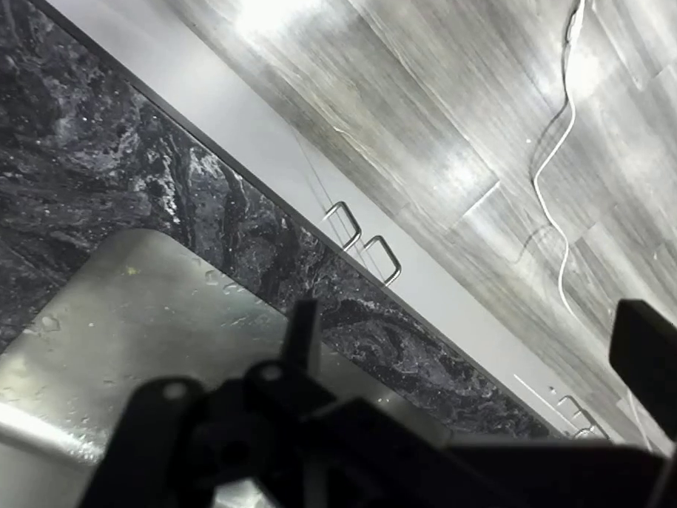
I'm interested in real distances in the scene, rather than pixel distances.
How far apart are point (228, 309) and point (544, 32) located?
3.727ft

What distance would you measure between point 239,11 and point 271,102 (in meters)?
0.205

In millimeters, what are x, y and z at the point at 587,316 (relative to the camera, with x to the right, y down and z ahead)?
(884, 222, 1889)

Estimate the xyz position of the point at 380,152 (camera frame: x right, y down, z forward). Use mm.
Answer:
(111, -265, 1420)

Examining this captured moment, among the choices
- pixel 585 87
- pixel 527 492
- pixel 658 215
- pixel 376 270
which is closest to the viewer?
pixel 527 492

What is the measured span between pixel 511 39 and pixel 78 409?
1.250 meters

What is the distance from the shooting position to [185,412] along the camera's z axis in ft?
0.333

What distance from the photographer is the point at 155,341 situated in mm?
720

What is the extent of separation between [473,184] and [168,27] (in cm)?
87.8

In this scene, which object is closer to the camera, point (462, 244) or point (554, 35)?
point (554, 35)

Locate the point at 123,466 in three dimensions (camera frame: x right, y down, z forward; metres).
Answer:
(-0.034, 0.034, 0.089)

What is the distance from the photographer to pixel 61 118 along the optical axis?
43.7 cm

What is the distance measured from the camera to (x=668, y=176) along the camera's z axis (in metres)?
1.679

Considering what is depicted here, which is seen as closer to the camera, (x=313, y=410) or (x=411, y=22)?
(x=313, y=410)

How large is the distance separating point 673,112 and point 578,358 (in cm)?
91.5

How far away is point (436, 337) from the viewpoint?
0.630 meters

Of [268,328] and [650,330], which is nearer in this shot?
[650,330]

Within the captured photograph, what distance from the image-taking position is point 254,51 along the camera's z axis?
123.3cm

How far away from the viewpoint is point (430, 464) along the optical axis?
0.080m

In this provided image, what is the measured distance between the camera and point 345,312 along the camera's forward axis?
58.3 centimetres

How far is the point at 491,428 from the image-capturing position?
0.729 metres

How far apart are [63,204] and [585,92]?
142.0cm

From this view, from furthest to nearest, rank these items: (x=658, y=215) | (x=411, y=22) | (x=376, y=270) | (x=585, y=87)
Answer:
(x=658, y=215) → (x=585, y=87) → (x=411, y=22) → (x=376, y=270)
